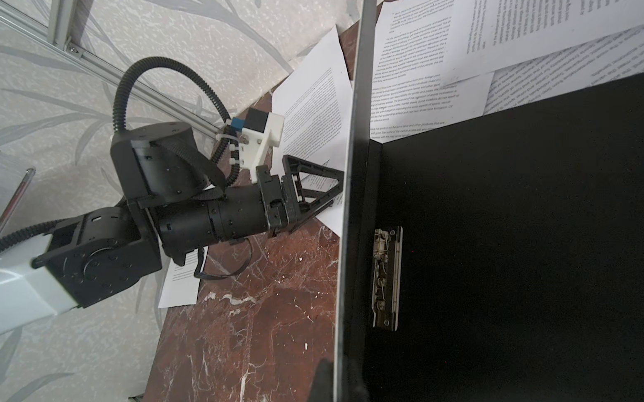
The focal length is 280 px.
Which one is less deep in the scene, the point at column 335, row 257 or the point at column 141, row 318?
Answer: point at column 335, row 257
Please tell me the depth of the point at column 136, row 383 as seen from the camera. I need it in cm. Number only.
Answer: 71.7
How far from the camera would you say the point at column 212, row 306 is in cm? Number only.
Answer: 55.8
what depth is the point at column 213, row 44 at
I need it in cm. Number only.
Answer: 67.7
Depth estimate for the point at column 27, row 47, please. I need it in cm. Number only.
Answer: 69.3
